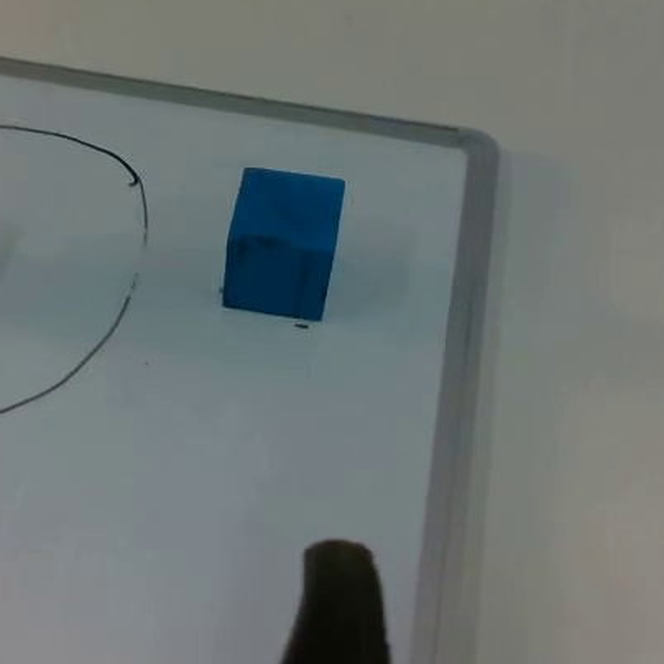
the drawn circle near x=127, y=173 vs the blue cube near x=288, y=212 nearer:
The blue cube
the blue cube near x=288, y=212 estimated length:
66 millimeters
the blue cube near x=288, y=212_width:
47 millimeters
